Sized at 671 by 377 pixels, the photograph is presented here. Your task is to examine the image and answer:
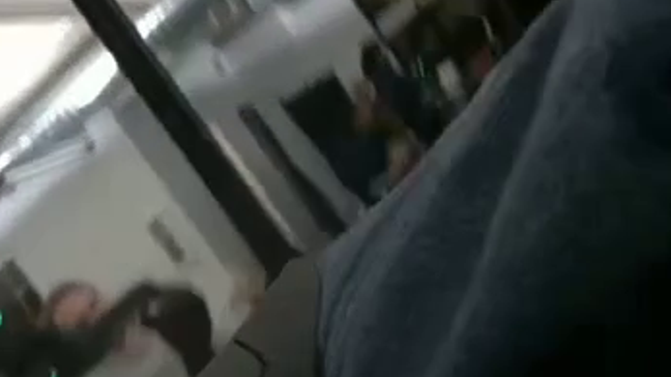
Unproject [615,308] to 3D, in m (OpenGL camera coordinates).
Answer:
(0.029, -0.013, -0.070)

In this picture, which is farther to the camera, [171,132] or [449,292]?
[171,132]

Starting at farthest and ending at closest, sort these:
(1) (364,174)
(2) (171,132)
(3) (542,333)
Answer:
(1) (364,174) → (2) (171,132) → (3) (542,333)

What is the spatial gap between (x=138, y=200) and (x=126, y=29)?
424.7 cm

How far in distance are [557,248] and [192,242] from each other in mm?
4853

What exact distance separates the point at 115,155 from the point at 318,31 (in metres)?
1.841

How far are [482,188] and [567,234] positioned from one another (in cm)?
1.1

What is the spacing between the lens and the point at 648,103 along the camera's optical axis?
0.231 ft

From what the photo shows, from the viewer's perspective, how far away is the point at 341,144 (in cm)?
433.3

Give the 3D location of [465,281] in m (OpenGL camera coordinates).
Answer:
(0.014, -0.010, -0.072)

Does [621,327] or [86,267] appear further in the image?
[86,267]

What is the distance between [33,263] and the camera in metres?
4.437

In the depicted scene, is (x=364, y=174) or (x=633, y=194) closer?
(x=633, y=194)

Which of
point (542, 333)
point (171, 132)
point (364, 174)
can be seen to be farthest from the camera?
point (364, 174)

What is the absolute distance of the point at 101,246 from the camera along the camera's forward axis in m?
4.618

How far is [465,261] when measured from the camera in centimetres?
7.2

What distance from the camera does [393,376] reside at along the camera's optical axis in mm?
68

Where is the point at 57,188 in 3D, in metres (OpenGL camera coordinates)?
(-2.156, 0.000, -4.623)

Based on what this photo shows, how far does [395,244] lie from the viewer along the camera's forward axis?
7.7 cm

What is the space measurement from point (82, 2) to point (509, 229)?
2.359 feet

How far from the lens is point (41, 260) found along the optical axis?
4.466 meters

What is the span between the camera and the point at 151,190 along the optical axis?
4.764 metres
